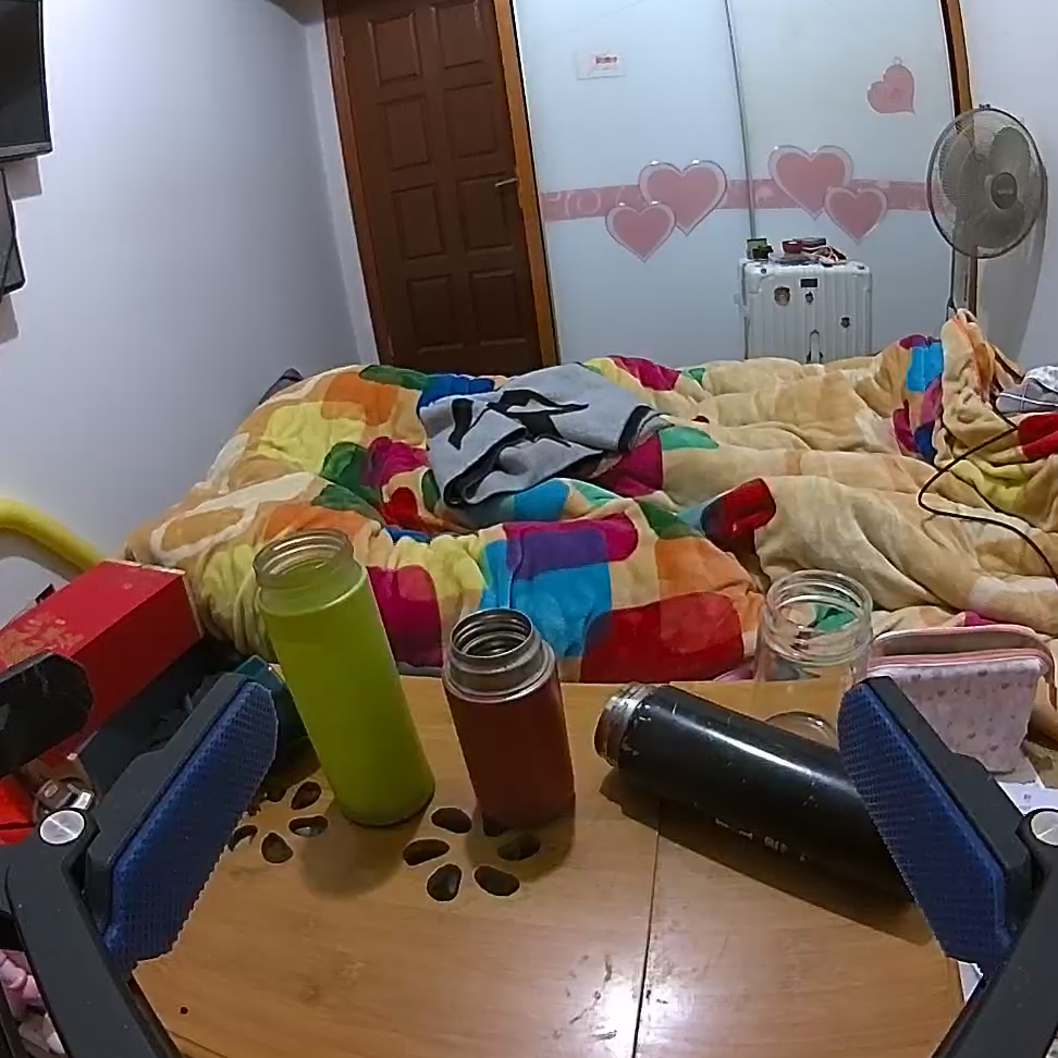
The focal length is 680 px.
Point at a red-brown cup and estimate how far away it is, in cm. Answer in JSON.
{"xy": [509, 715], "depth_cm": 32.0}
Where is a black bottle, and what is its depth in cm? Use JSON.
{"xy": [739, 779], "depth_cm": 31.3}
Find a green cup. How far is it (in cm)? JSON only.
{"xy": [339, 677], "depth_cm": 32.5}
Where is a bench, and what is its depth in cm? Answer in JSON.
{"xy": [456, 1004], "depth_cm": 25.6}
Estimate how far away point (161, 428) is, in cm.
169.5
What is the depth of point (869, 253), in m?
1.970
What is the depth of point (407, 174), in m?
2.655
